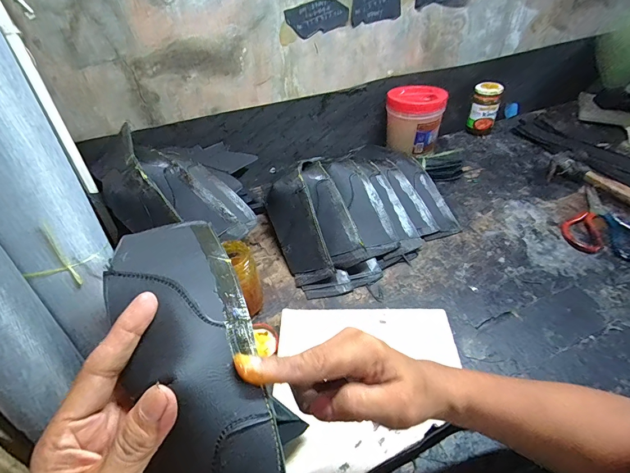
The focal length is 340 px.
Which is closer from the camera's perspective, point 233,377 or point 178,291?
point 233,377

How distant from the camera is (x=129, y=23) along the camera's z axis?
0.543 meters

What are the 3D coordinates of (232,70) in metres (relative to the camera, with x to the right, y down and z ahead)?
(-0.157, -0.314, 0.635)

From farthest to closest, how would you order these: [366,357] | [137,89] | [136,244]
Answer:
[137,89]
[136,244]
[366,357]

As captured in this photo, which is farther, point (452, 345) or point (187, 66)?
point (187, 66)

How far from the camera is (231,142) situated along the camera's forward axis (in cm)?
71.4

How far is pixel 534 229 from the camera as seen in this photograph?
58.6cm

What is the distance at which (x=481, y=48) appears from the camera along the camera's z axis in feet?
2.493

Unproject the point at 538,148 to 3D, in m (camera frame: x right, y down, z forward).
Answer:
(0.508, -0.200, 0.762)

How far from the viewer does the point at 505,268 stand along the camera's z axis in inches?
20.70

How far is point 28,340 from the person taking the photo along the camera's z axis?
43.5 cm

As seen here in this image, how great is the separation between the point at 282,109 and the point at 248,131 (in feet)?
0.279

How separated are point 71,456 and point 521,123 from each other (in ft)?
3.257

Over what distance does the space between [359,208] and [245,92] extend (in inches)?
13.17

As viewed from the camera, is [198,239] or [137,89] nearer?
[198,239]

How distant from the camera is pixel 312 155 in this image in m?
0.793

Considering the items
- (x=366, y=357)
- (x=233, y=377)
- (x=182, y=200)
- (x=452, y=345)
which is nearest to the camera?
(x=233, y=377)

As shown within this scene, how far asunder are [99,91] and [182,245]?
49.1cm

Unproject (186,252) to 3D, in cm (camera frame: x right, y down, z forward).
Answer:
(-9.9, 1.2, 25.7)

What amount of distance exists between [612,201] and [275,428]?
2.392 feet

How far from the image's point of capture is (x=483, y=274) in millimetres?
522

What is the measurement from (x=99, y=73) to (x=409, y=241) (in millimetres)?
596

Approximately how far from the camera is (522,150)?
30.38 inches
